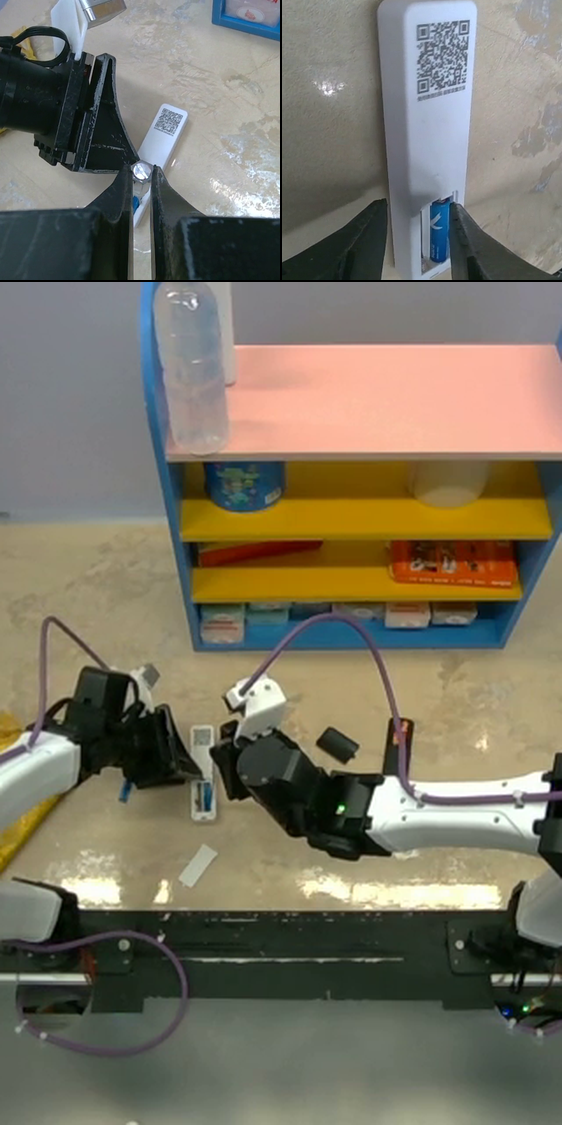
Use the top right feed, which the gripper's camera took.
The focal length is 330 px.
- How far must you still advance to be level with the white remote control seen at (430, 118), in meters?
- 0.019 m.
